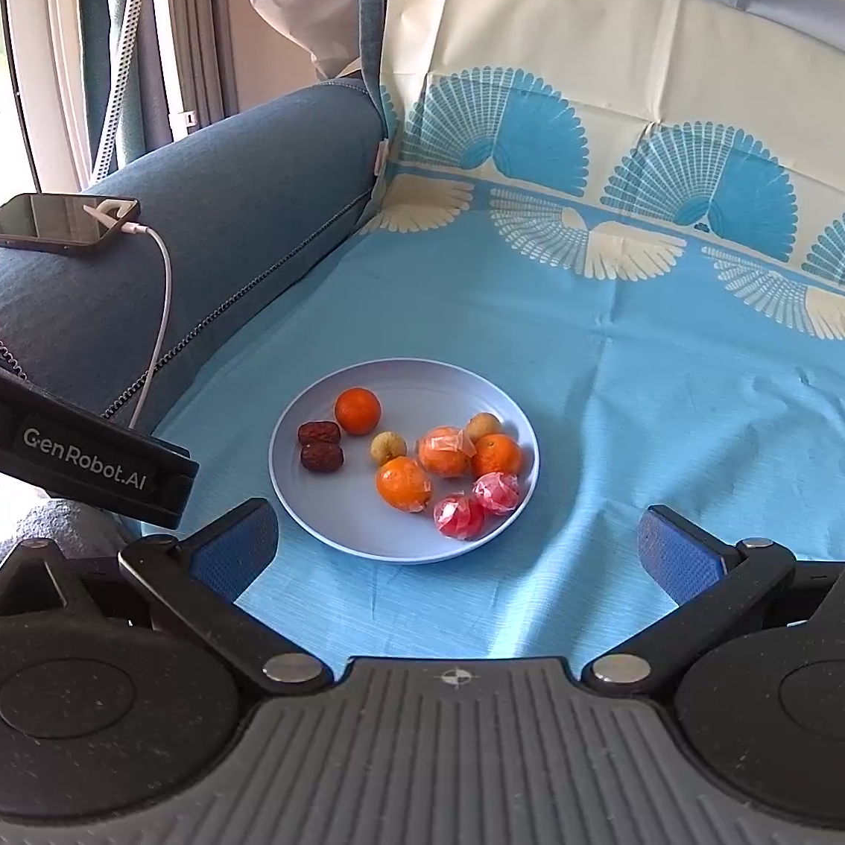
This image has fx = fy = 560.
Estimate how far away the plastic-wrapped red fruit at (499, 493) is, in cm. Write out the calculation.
Actual size ≈ 3.1 cm
Edge pixels: (472, 493), (519, 493)
Size in the image = 519 − 472 = 47 px
Depth = focal length × actual size / size in the image = 560 × 3.1 / 47 = 36.9 cm
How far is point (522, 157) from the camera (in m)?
0.706
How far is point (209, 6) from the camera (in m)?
0.842
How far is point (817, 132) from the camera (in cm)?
56.4
